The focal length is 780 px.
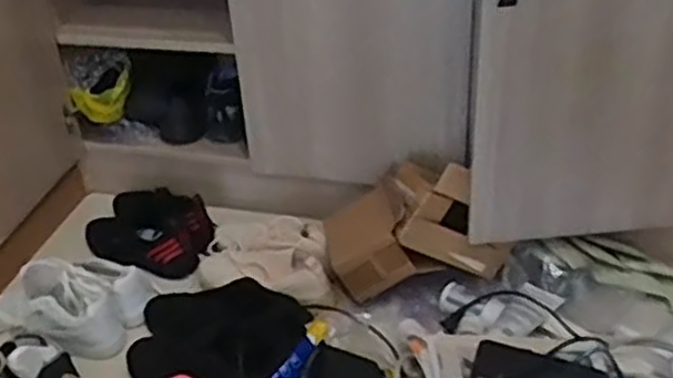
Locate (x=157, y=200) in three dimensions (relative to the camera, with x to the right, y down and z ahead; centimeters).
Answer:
(-34.4, 2.1, 148.7)

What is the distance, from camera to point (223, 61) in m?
1.380

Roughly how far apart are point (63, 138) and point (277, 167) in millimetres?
413

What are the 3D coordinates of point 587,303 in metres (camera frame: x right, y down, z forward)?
(0.382, 0.175, 1.242)

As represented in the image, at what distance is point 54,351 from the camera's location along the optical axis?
111.4cm

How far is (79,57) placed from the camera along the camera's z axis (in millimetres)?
1425

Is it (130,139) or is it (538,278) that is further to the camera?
(130,139)

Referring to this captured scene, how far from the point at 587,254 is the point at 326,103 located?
1.579ft

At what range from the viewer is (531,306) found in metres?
1.157

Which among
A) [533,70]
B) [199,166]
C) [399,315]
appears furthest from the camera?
[199,166]

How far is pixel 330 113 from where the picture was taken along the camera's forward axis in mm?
1333

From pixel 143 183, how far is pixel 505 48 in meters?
0.780

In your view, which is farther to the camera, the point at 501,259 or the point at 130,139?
the point at 130,139

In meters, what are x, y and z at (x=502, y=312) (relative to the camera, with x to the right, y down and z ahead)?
(0.239, 0.178, 1.160)

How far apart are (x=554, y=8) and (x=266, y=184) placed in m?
0.604

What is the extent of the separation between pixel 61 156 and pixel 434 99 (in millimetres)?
702

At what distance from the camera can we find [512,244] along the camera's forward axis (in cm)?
130.7

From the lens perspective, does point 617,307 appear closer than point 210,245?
Yes

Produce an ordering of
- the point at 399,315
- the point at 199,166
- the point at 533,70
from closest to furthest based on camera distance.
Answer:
1. the point at 533,70
2. the point at 399,315
3. the point at 199,166

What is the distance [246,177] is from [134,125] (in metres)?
0.251

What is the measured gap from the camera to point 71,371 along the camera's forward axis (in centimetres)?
109.8

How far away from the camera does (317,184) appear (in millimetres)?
1409

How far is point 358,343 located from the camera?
1159mm
